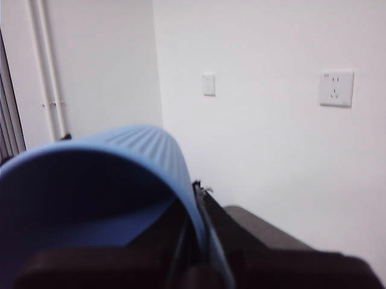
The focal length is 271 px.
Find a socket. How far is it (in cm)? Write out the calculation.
Pixel: (336, 88)
Opposite edges: (334, 106), (337, 71)
Apparent size = √((337 − 334)² + (106 − 71)²) = 35 px
True size ≈ 8.7 cm
Distance = focal length × true size ÷ apparent size = 271 × 8.7 ÷ 35 = 67.4 cm
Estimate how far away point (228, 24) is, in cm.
90.7
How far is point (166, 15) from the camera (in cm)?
112.2
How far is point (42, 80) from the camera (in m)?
1.114
